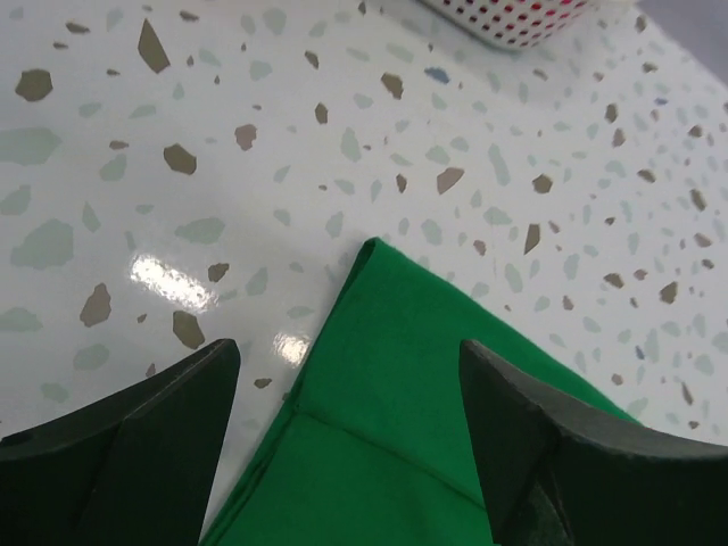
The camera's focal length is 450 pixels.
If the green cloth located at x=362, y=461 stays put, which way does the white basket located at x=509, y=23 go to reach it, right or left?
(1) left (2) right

1

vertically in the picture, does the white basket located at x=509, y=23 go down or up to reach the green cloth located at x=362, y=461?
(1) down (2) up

1

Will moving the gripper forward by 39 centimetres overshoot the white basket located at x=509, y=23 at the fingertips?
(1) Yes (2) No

1

